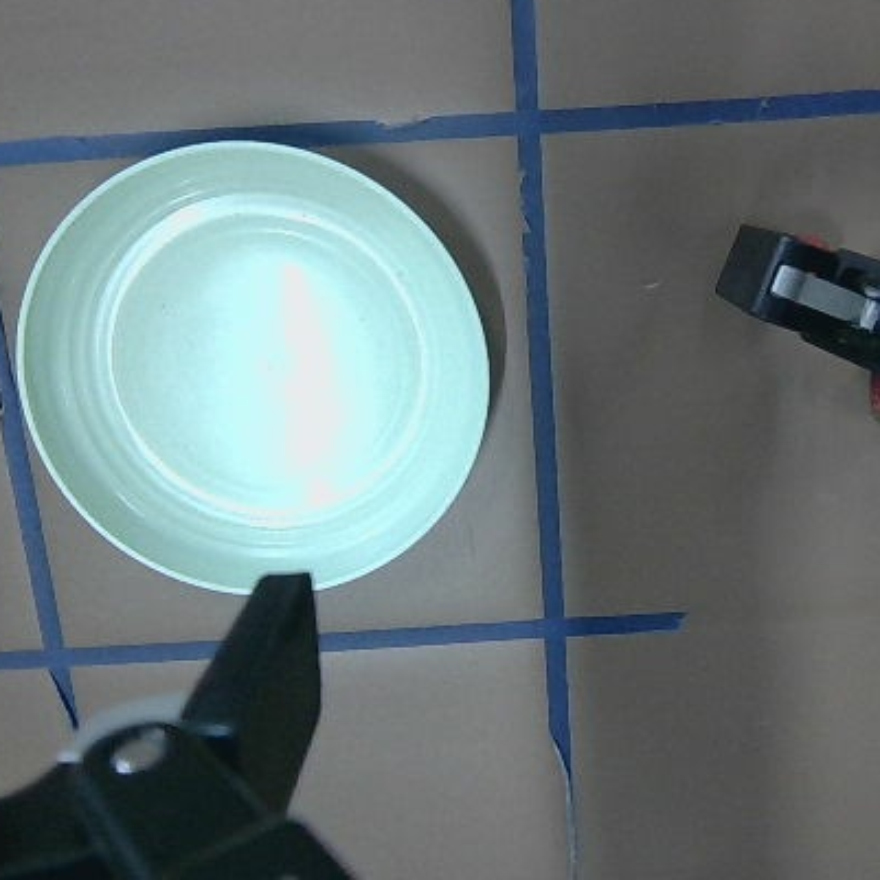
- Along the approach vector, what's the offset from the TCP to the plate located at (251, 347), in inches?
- 11.3 in.
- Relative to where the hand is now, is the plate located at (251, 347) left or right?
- Left.
